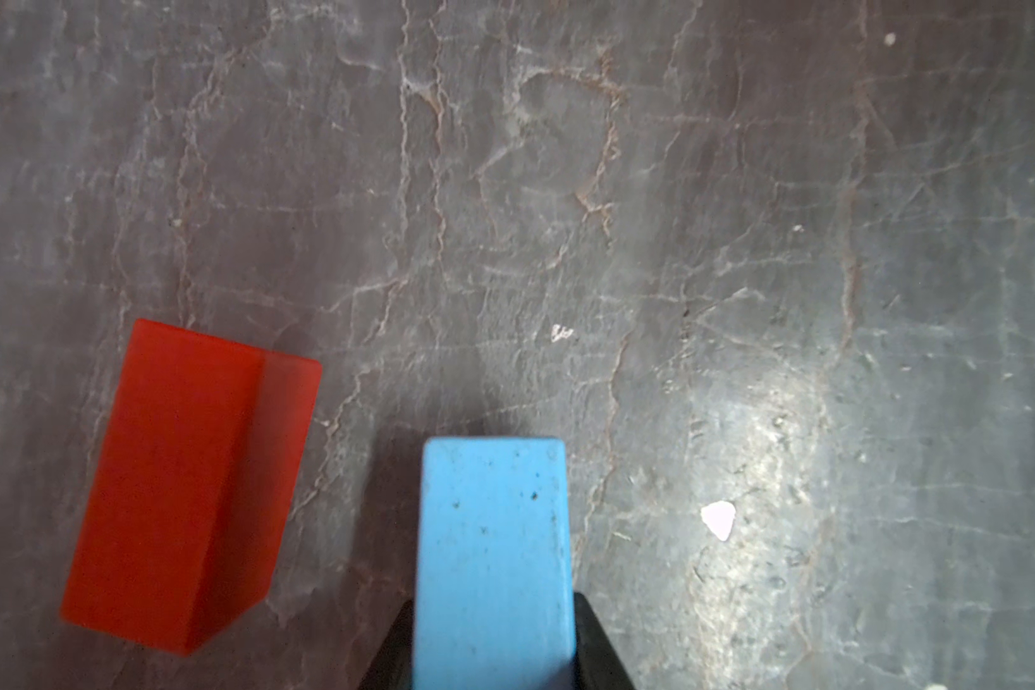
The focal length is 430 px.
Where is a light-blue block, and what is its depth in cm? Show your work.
Location: (495, 644)
Edges: (415, 598), (571, 598)
Apparent span = 571 - 415 = 156 px
Real span ≈ 2.8 cm
Distance = focal length × real span / apparent span = 430 × 2.8 / 156 = 7.7 cm
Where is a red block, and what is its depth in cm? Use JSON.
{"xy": [179, 541], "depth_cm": 8.5}
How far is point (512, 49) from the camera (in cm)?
11.8
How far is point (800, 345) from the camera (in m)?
0.11
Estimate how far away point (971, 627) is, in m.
0.10
